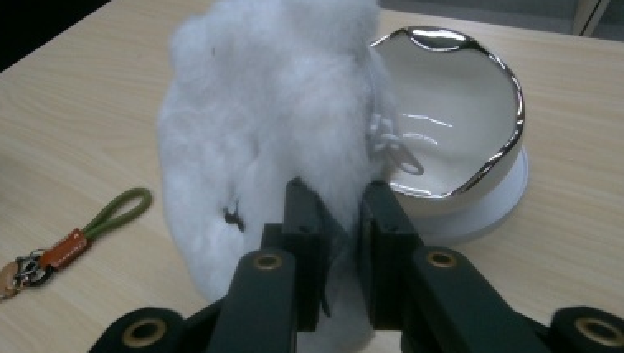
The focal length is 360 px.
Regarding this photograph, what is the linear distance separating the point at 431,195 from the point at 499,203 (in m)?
0.101

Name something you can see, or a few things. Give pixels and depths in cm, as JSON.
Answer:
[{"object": "bowl", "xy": [454, 139], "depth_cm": 19.8}]

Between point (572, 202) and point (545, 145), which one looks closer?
point (572, 202)

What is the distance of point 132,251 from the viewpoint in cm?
29.9

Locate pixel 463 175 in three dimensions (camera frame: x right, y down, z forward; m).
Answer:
(0.080, 0.000, 0.191)

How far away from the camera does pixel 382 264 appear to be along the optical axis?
7.5 cm

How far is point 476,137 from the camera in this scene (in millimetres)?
190

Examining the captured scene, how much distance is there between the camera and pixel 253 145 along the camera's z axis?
130 mm

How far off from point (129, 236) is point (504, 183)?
0.311 metres

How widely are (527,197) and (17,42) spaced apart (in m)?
0.777

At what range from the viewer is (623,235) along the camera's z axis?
10.40 inches

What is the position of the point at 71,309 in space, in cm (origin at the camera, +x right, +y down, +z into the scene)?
(-18.8, 10.4, 27.3)

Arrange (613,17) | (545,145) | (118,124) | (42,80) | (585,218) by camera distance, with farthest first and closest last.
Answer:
(613,17) > (42,80) > (118,124) > (545,145) > (585,218)

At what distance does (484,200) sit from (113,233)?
30.9 centimetres

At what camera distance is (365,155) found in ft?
0.304

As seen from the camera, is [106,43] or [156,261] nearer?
[156,261]

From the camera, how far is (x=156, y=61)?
47.2cm

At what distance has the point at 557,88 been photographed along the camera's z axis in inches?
14.30
